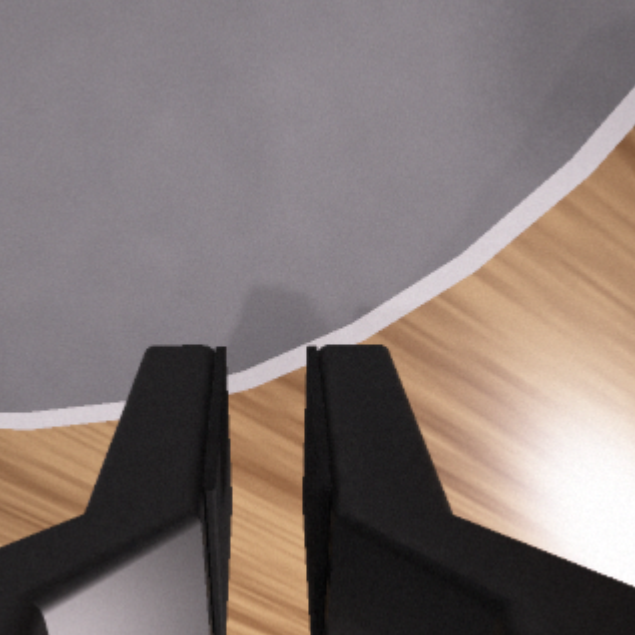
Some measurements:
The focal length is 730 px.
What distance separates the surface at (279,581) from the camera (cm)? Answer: roughly 18.3 centimetres
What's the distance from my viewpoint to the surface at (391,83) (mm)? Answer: roughly 97 millimetres
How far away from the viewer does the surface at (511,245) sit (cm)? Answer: roughly 13.5 centimetres
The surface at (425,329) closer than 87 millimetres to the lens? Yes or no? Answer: no
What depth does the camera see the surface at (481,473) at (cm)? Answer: roughly 16.6 centimetres
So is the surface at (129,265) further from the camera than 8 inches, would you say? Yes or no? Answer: no
